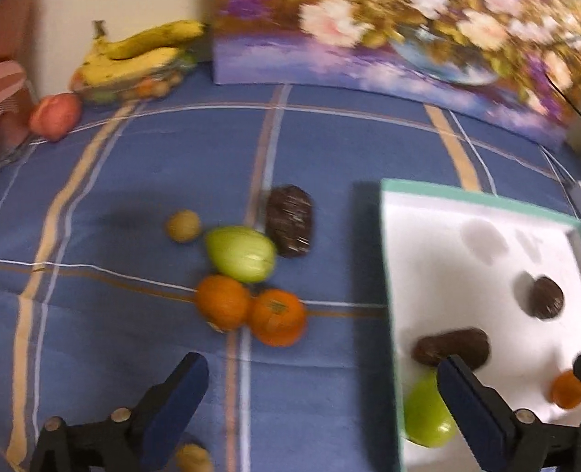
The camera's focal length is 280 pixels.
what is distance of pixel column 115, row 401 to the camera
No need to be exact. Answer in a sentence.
The depth of pixel column 115, row 401 is 15 centimetres.
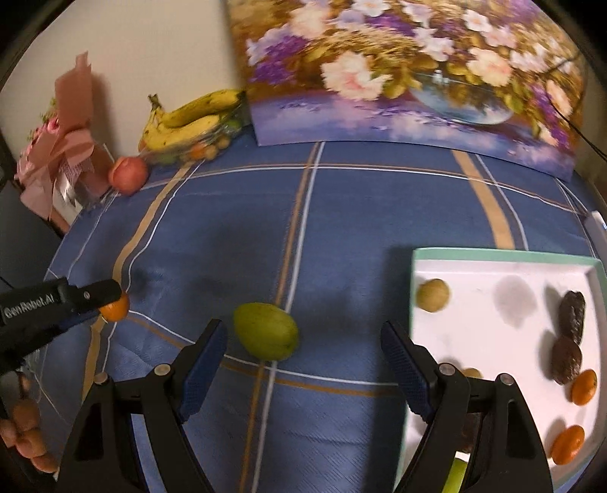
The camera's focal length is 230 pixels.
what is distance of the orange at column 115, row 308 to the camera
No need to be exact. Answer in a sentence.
The depth of the orange at column 115, row 308 is 14 centimetres.
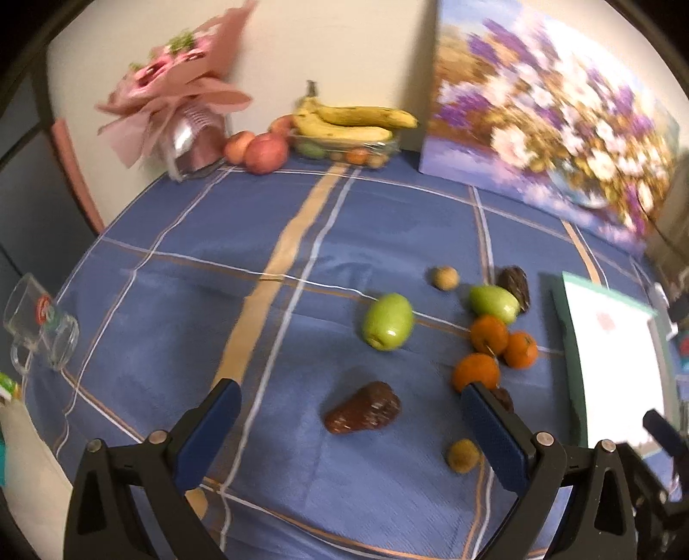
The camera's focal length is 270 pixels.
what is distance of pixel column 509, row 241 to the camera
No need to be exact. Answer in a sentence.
The depth of pixel column 509, row 241 is 31 centimetres.
